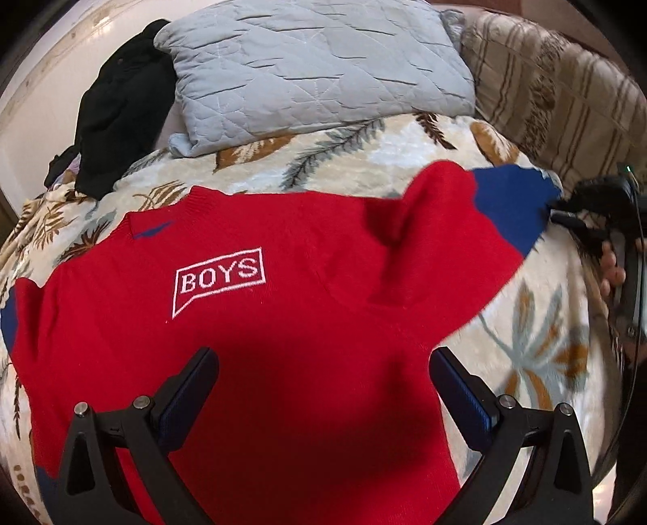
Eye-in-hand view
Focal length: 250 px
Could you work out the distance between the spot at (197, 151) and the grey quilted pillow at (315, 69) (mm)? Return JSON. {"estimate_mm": 214}
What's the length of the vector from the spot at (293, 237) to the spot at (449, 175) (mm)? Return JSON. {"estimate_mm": 146}
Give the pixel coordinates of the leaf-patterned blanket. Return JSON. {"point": [363, 162]}
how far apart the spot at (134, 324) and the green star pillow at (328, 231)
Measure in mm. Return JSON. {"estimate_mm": null}
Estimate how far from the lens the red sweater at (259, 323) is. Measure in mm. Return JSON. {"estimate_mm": 166}
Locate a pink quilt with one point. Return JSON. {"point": null}
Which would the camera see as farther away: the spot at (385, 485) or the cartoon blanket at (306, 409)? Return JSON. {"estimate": null}
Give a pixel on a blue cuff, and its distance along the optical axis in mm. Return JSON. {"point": [513, 202], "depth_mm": 228}
